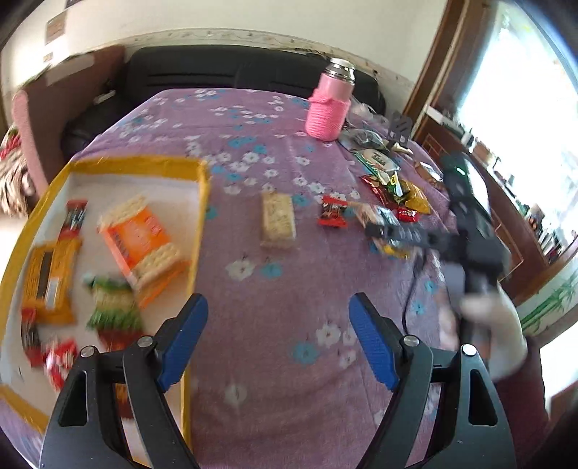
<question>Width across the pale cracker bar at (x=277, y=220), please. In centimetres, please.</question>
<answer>3.9</answer>
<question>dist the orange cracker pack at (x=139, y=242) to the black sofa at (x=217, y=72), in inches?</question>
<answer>55.3</answer>
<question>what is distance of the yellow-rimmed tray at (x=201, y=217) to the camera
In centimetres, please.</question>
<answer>19.2</answer>
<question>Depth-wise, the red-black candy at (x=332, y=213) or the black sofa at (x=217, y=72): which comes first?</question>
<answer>red-black candy</answer>
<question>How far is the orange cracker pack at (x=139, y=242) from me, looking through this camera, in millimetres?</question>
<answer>182</answer>
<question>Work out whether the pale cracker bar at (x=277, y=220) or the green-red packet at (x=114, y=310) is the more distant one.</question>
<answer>pale cracker bar</answer>
